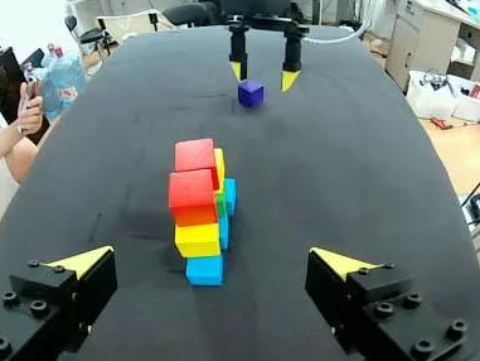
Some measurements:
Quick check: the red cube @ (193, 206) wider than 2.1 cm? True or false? true
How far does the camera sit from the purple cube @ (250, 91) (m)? 0.406 m
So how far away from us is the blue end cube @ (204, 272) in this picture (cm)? 22.3 cm
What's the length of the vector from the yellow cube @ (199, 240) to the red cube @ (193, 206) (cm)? 2.8 cm
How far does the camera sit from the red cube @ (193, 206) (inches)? 7.0 in
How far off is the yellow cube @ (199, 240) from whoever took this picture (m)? 0.184 m
